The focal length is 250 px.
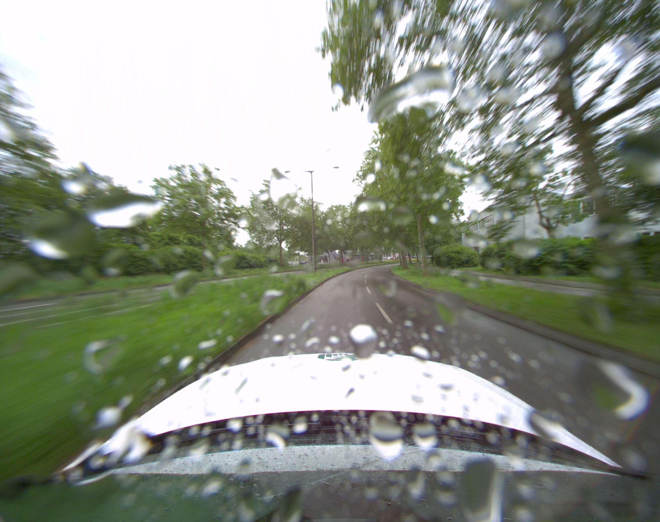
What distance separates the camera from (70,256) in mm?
20495

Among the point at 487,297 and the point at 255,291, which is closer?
the point at 255,291

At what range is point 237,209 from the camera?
86.2 feet

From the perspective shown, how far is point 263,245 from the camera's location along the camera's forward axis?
37284 millimetres

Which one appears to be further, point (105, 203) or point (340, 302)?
point (105, 203)

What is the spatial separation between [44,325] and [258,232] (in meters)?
32.6

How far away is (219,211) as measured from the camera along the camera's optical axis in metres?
26.1

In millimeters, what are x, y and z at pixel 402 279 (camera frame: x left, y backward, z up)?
(-5530, -20022, -1617)

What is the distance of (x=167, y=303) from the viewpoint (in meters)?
6.47

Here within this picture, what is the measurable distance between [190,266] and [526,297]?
113 ft

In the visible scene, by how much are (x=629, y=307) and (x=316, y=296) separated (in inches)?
364

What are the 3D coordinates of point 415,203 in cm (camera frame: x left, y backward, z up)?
(-676, -2059, 462)

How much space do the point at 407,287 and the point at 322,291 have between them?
5.37m

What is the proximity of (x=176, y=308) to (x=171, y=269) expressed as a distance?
25.9 m

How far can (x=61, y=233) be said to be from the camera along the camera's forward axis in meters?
18.4

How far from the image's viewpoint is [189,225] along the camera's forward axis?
2605cm

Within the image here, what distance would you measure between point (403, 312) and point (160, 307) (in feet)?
20.8

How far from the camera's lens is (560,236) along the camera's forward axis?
3415cm

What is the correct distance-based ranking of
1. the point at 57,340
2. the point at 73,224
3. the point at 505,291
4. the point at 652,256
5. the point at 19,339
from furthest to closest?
the point at 73,224
the point at 652,256
the point at 505,291
the point at 57,340
the point at 19,339

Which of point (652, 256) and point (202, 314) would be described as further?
point (652, 256)

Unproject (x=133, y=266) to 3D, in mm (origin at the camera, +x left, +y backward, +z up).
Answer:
(19434, -23840, -692)

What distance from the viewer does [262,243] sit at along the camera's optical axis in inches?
1461

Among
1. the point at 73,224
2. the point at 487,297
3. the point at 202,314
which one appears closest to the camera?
the point at 202,314
